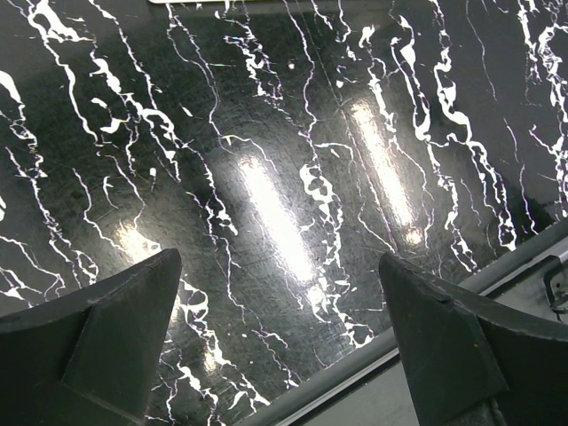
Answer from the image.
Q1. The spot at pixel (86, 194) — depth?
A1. ~28.5 cm.

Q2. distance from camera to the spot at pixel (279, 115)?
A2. ~31.7 cm.

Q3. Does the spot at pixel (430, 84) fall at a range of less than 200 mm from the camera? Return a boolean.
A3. False

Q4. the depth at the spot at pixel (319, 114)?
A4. ~32.5 cm.

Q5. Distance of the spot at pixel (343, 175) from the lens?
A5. ~34.0 cm.

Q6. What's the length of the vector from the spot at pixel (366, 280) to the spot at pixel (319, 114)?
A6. ~17.6 cm.

